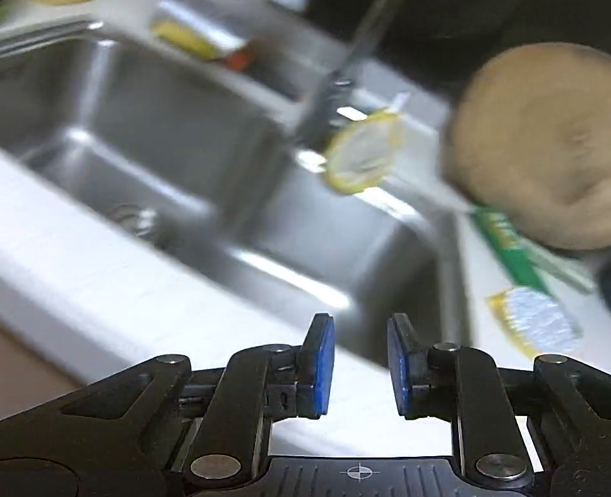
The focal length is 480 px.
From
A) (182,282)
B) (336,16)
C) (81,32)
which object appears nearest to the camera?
(182,282)

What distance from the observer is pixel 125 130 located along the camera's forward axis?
72.3cm

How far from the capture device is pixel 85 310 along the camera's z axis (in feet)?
0.922

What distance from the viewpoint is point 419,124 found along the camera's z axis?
749mm

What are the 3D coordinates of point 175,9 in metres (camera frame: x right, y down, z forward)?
(-0.219, -0.379, 0.695)

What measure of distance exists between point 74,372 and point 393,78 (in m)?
0.631

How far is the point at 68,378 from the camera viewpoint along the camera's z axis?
309 mm

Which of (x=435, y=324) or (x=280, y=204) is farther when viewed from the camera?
(x=280, y=204)

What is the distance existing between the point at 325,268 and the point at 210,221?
0.192 metres

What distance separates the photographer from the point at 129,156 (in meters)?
0.743

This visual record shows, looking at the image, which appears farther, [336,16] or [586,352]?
[336,16]

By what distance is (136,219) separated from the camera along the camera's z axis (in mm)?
688

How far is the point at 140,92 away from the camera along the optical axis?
692 millimetres

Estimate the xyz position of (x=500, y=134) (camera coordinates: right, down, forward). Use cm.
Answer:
(29.7, -17.2, 68.1)

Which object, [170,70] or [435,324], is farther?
[170,70]

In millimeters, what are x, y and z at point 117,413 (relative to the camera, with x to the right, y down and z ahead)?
(-34, 30, 79)

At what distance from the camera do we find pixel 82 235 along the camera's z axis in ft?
1.068

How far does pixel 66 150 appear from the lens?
704mm

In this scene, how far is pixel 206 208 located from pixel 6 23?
0.415 m

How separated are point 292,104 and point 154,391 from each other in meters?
0.671

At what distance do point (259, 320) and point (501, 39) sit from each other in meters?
0.597

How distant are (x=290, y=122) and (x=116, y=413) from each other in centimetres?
64.1

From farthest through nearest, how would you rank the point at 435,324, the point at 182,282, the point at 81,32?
the point at 81,32, the point at 435,324, the point at 182,282
